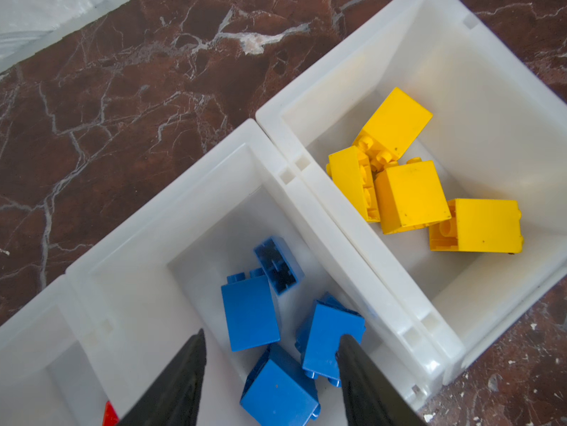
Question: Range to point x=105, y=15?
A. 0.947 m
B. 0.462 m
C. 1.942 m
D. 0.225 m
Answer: D

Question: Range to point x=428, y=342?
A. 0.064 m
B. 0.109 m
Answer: B

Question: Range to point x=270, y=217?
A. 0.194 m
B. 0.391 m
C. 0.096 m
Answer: A

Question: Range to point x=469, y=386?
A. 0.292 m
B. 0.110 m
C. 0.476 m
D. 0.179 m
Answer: D

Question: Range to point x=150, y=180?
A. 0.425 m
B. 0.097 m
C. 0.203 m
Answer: C

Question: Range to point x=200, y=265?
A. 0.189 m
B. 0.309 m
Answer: A

